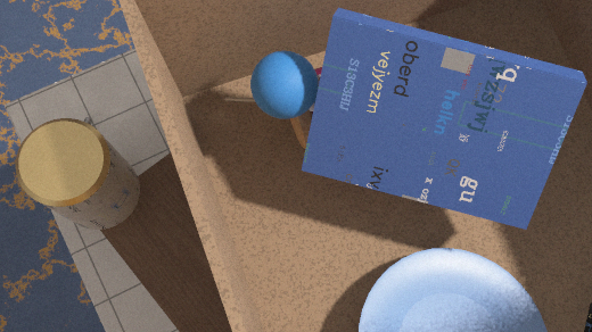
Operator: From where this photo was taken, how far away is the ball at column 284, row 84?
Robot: roughly 56.8 centimetres
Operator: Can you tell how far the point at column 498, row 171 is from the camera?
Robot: roughly 55.8 centimetres
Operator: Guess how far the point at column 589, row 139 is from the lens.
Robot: roughly 68.5 centimetres
